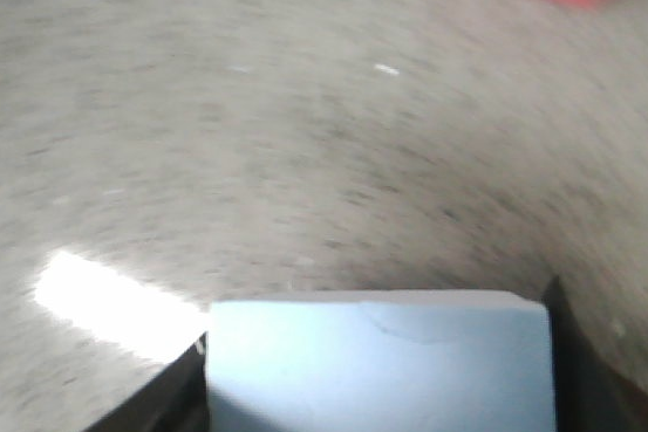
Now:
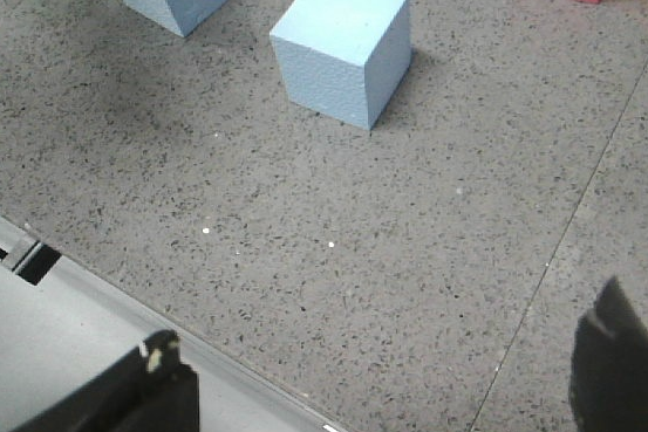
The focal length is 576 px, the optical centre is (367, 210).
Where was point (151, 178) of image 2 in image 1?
out of view
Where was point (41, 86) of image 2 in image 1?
out of view
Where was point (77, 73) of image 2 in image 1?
out of view
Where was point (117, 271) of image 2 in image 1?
out of view
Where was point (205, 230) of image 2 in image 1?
out of view
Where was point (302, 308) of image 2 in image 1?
out of view
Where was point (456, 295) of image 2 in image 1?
out of view
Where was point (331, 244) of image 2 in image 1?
out of view
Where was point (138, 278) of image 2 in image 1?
out of view
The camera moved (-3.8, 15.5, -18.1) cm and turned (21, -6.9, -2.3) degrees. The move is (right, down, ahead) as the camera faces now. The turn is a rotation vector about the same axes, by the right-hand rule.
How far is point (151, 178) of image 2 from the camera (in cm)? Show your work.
Match in image 1: out of view, so can't triangulate
Estimated depth ≈ 35.0 cm
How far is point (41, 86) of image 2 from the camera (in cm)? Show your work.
Match in image 1: out of view, so can't triangulate
Estimated depth ≈ 39.1 cm
